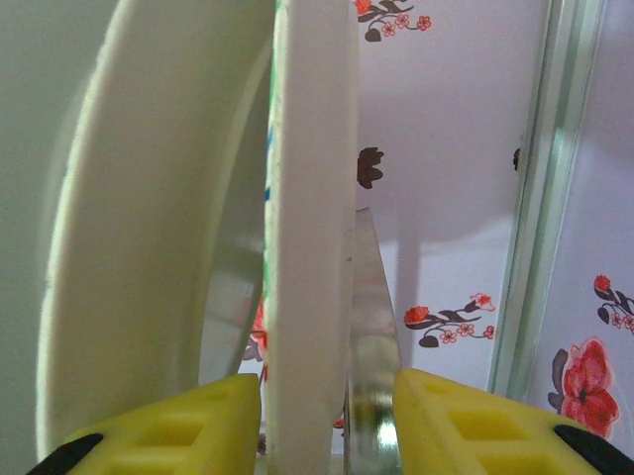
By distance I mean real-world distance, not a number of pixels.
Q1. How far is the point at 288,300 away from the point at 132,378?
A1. roughly 1.5in

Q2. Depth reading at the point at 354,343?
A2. roughly 5.5in

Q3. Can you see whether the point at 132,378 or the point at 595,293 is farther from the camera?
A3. the point at 595,293

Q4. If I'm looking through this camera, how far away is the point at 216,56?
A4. roughly 3.1in

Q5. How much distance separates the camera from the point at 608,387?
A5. roughly 12.3in

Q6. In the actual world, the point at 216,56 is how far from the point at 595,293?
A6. roughly 14.3in

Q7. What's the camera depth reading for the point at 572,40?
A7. roughly 12.4in

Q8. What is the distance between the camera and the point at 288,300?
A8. roughly 2.5in

